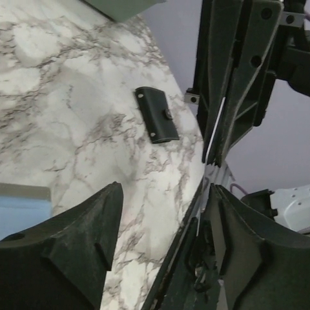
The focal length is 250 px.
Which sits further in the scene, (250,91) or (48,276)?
(250,91)

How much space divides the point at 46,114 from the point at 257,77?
0.735ft

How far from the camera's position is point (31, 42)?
31.2 centimetres

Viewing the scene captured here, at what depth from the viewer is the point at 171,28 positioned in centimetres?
64.2

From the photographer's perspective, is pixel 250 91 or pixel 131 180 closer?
pixel 250 91

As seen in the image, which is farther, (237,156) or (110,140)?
(237,156)

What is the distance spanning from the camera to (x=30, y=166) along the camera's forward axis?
256 mm

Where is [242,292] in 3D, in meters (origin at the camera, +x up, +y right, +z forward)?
(-0.042, 0.027, 0.074)

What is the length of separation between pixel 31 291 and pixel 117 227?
0.08 meters

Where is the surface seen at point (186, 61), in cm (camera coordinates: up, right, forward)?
(24.5, 8.4, 66.2)

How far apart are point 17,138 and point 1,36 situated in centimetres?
11.7

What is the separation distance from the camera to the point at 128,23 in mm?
548

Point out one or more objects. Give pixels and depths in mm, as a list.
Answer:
- card [214,128]: 177 mm
- small black pouch [156,115]: 463 mm

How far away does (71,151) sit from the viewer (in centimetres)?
30.2

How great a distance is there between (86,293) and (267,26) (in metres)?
0.19

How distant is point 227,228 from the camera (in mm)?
98

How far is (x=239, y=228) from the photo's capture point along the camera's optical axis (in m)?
0.08

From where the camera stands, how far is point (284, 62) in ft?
0.79
